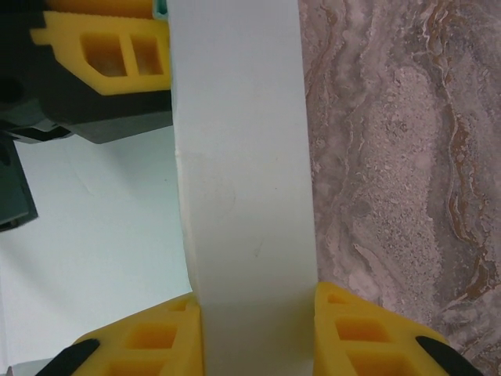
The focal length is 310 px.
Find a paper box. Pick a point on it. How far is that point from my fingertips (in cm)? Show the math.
Where the fingertips would meet: at (255, 304), depth ≈ 9.3 cm
Paper box: at (243, 157), depth ≈ 8.0 cm
Ahead = object depth - fingertip depth = 8.0 - 9.3 = -1.3 cm
Right of the fingertips ≈ -0.3 cm
Down from the fingertips ≈ -4.4 cm
Distance = √(ahead² + right² + down²) = √((-1.3)² + (-0.3)² + (-4.4)²) = 4.6 cm
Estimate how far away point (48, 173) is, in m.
0.17
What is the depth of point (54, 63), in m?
0.07
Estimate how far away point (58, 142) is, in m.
0.17
